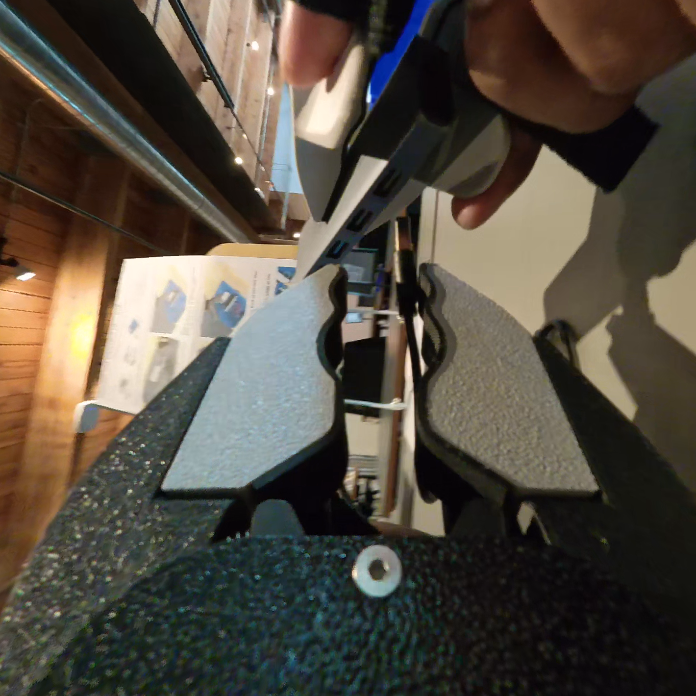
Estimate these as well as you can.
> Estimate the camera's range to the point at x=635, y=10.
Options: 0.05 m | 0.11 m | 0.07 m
0.05 m
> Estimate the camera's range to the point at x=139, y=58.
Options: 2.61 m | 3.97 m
2.61 m
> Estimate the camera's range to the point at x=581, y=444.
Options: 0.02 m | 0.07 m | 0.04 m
0.07 m
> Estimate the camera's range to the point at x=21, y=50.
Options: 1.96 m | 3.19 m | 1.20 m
1.96 m
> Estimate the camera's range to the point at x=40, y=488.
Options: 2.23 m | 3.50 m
3.50 m
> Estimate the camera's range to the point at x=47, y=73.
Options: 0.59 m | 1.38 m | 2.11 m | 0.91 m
2.11 m
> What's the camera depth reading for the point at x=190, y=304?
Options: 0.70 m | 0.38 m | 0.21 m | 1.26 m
0.70 m
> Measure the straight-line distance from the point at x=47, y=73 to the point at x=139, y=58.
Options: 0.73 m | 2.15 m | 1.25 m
0.73 m
